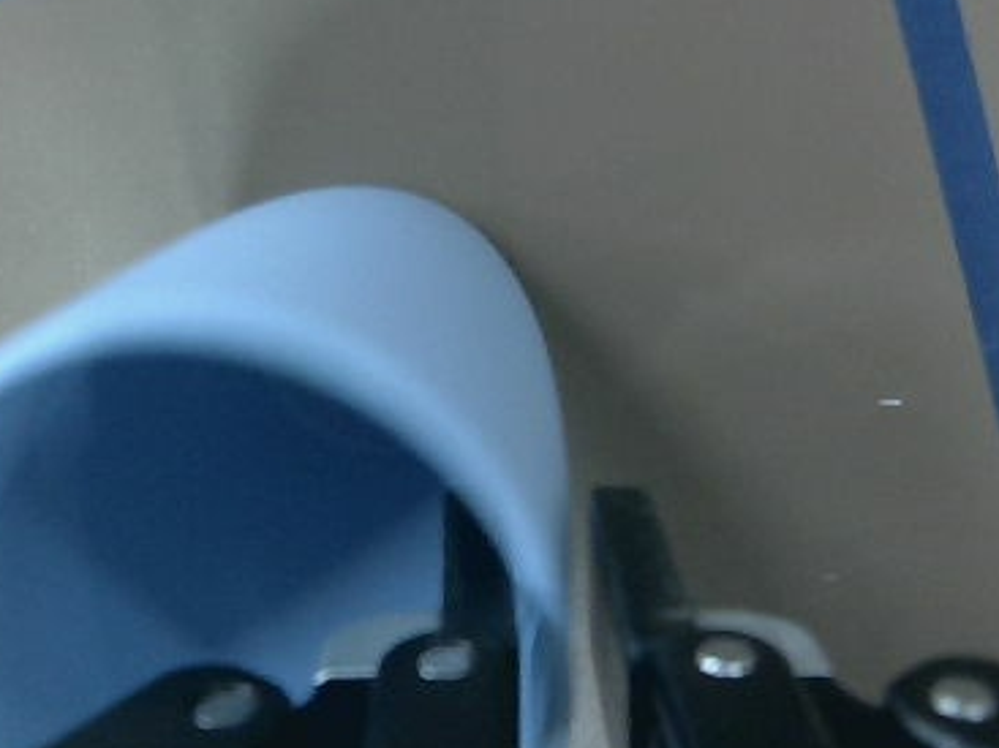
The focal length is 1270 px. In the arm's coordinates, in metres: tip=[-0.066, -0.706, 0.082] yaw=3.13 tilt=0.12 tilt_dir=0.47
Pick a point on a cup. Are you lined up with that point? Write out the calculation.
Cup: at (205, 463)
Going straight down, the gripper lands at: (552, 565)
Error right in the image ≈ -0.061 m
Error up in the image ≈ -0.011 m, ignoring height (the point only appears above the landing spot because of the viewpoint)
Image right, in the arm's axes = (cos(yaw), sin(yaw)) = (cos(3.13), sin(3.13)) = (-1.000, 0.012)
Image up, in the arm's axes = (-sin(yaw), cos(yaw)) = (-0.012, -1.000)
Move = error right × image right + error up × image up = -0.061 × (-1.000, 0.012) + (-0.011) × (-0.012, -1.000) = (0.061, 0.010) m
Goal = tip + move = (-0.066, -0.706) + (0.061, 0.010) = (-0.005, -0.696) m
Distance to move = √(0.061² + 0.010²) = 0.062 m
Lined up (within 0.02 m)? 0.062 ≥ 0.02, so no
